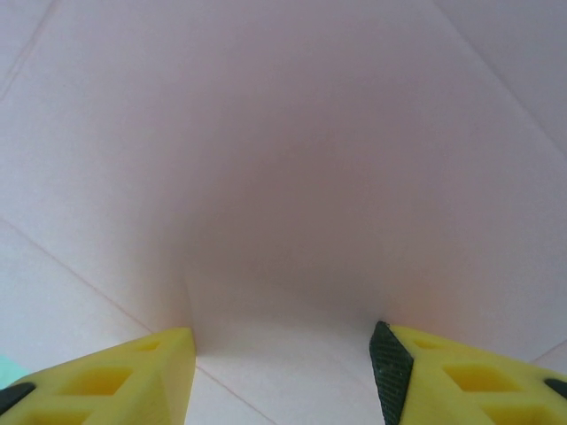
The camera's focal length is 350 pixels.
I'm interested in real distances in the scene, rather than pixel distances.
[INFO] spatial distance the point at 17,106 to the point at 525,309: 13cm.
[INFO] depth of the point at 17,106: 8cm.
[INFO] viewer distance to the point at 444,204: 8cm.
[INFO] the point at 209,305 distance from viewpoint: 9cm.
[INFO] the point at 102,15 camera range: 7cm.
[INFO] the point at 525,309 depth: 9cm.
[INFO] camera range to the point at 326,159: 8cm.
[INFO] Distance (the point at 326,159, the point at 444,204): 3cm.
